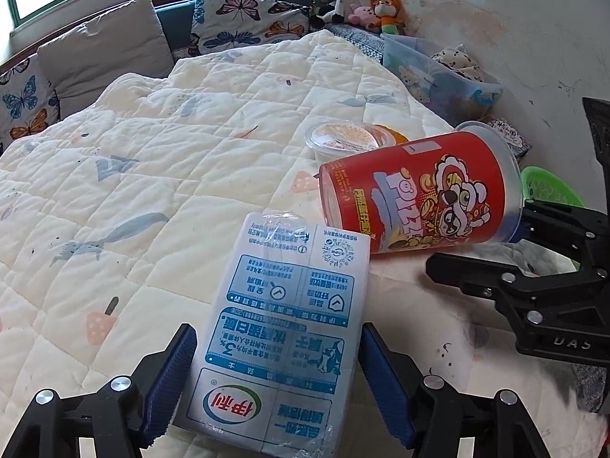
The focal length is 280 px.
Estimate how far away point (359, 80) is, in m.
0.320
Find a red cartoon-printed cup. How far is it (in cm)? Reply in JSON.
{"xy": [422, 191], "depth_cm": 12.8}
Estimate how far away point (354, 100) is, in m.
0.291
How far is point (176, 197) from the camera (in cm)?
20.4
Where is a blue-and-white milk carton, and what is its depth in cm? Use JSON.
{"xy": [282, 333], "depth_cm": 10.8}
